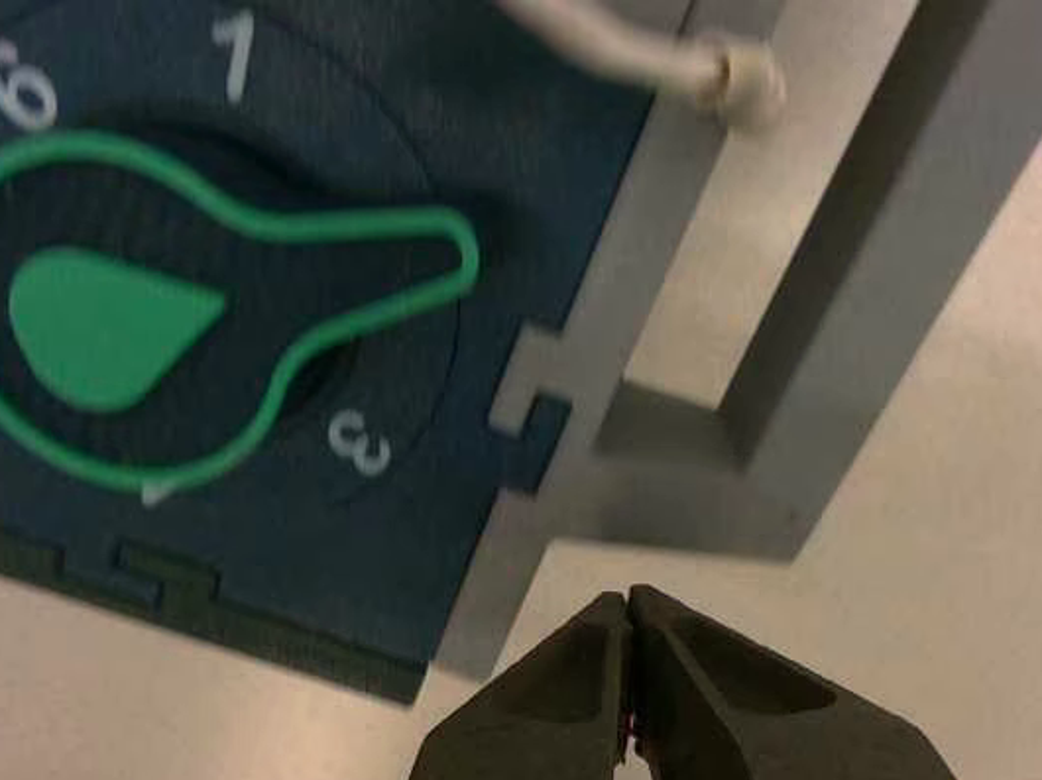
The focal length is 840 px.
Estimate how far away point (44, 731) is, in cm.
26.6
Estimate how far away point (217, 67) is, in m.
0.101
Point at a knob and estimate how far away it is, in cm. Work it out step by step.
Location: (144, 323)
Edges: (131, 490), (239, 145)
Size in pixels = √((239 - 131)² + (490 - 145)²) = 362 px
Real size ≈ 4.4 cm
Depth = focal length · real size / size in pixels = 840 · 4.4 / 362 = 10.2 cm
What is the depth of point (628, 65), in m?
0.096
